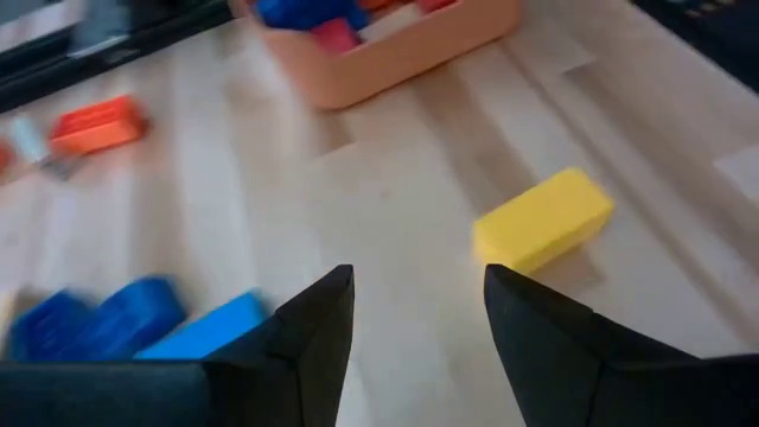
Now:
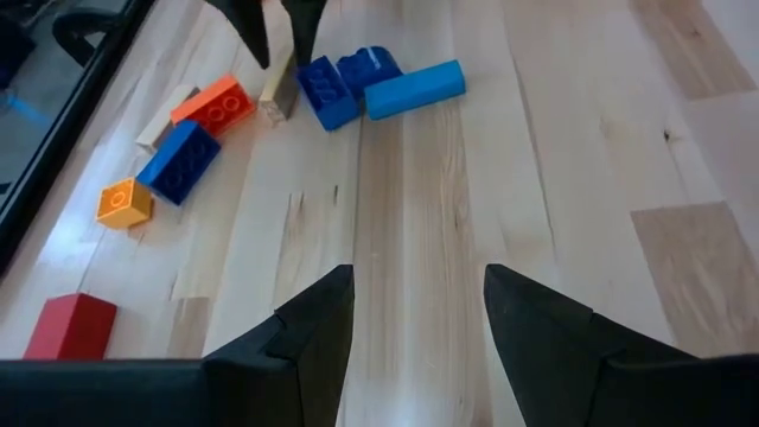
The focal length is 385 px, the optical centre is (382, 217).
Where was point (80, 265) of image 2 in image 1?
out of view
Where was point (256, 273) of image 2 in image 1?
out of view
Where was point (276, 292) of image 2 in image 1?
out of view
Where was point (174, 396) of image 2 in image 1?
on the gripper
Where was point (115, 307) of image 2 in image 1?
out of view
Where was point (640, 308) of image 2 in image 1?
out of view
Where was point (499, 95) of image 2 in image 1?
hidden
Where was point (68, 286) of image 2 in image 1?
out of view
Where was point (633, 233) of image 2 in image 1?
out of view
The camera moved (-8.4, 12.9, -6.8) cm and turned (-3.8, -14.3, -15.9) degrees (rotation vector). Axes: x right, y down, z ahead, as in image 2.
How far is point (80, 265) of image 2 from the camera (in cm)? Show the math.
Same point in image 1: out of view, so can't triangulate
Depth ~ 31.2 cm
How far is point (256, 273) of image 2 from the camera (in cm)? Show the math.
Same point in image 1: out of view, so can't triangulate
Depth ~ 26.2 cm
